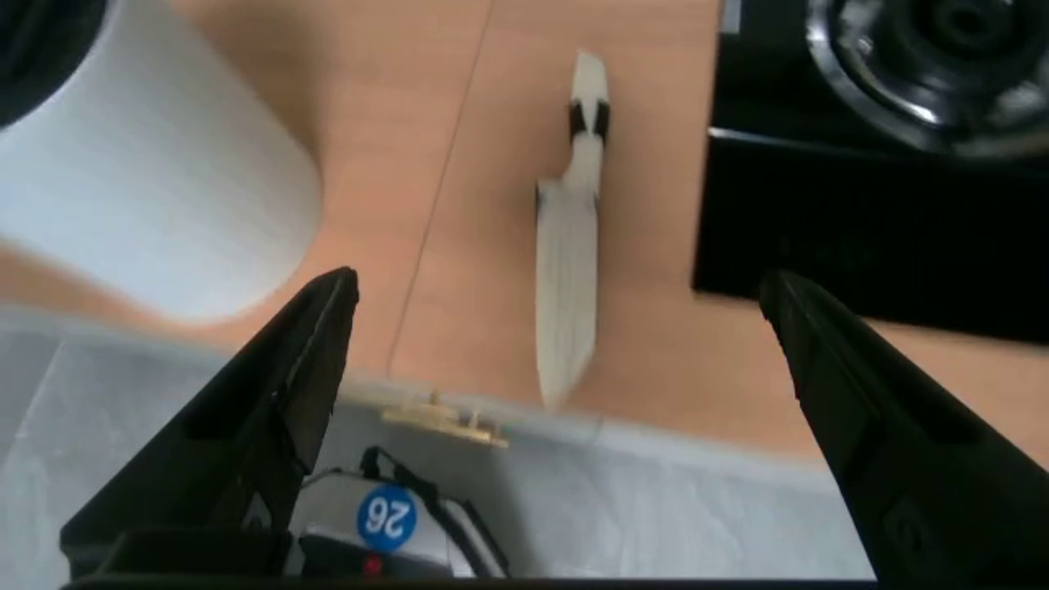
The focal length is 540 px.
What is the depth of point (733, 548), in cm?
101.5
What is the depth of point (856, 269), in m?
0.379
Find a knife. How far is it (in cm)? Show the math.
Position in the image: (566, 195)
Endpoints: (539, 228), (598, 232)
Apparent size = √((598 - 539)² + (232 - 228)²) = 59 px
Physical size ≈ 4.3 cm
Depth = focal length × physical size / apparent size = 540 × 4.3 / 59 = 39.4 cm
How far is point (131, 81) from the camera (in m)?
0.244
